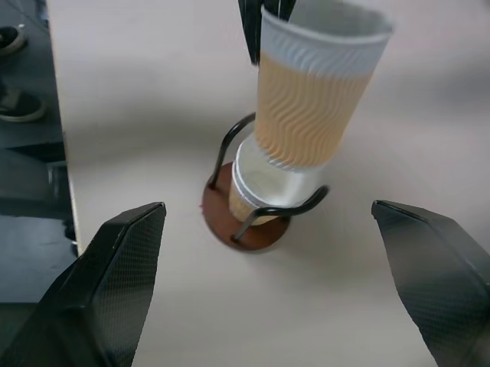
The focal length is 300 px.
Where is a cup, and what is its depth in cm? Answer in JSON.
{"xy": [320, 56], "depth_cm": 13.9}
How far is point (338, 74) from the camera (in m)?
0.146
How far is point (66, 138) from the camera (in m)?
0.326
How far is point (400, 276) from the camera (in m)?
0.085
